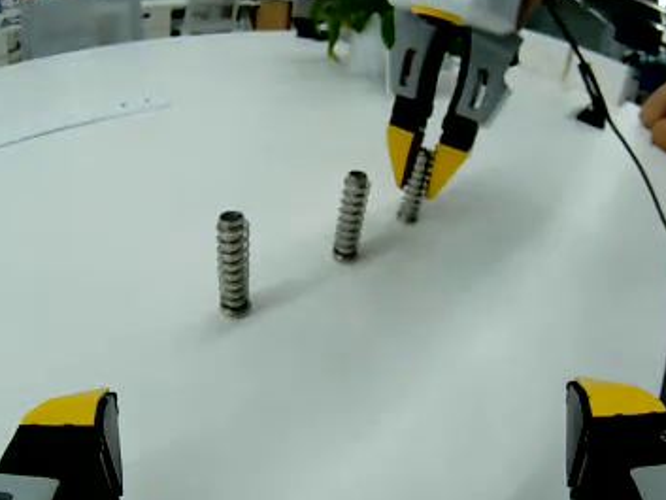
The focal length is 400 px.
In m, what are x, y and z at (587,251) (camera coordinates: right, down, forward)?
(0.220, 0.007, 0.298)

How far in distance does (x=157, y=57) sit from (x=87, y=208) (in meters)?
0.59

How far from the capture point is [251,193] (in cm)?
31.1

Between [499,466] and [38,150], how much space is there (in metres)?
0.47

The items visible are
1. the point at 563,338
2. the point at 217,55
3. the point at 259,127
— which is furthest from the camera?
the point at 217,55

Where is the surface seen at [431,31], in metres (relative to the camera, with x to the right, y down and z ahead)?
(0.063, -0.139, 0.224)

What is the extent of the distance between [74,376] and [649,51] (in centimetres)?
577.0

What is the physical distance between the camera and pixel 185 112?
0.44 meters

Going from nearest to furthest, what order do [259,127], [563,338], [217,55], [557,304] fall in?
[563,338]
[557,304]
[259,127]
[217,55]

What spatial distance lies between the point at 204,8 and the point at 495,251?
3093 millimetres

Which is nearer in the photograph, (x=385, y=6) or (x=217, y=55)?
(x=385, y=6)

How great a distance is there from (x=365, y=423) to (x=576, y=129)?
0.73m

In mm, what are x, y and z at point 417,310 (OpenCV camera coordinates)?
(49, 35, 228)

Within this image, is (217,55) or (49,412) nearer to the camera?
(49,412)

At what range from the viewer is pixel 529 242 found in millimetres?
300

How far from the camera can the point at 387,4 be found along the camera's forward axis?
58.1 centimetres

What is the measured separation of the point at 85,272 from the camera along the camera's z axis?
0.21 metres

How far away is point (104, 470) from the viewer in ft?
0.23

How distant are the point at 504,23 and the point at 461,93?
6.4 centimetres

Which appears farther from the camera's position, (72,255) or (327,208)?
(327,208)

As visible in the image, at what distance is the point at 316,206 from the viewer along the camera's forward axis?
1.004ft

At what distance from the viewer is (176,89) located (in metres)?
0.52

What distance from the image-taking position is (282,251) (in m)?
0.26
